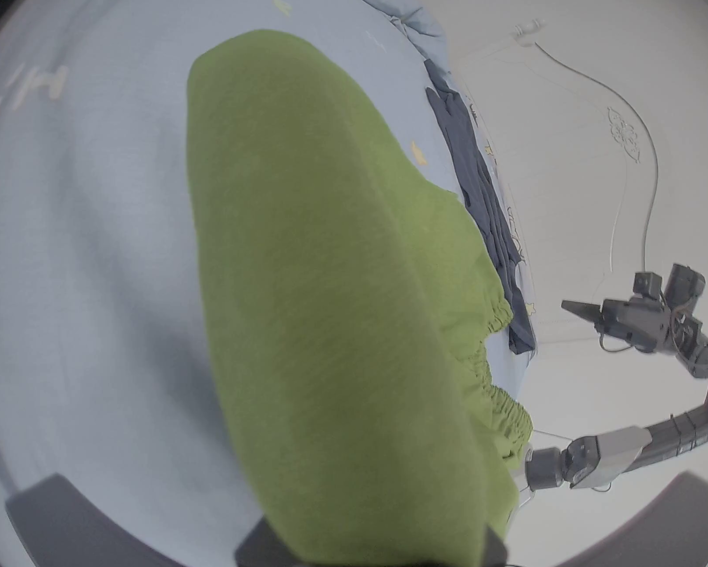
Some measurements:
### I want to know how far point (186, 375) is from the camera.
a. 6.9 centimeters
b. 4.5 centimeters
a

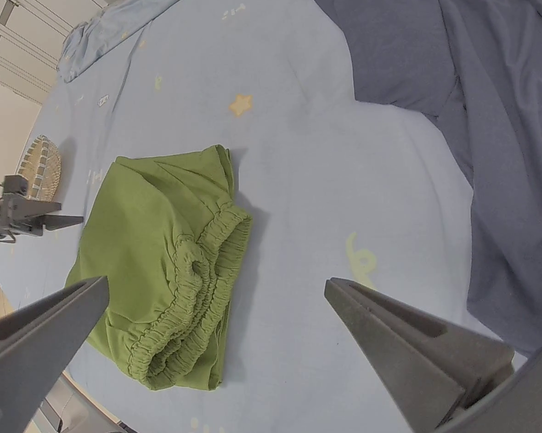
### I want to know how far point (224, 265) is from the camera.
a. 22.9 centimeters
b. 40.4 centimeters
a

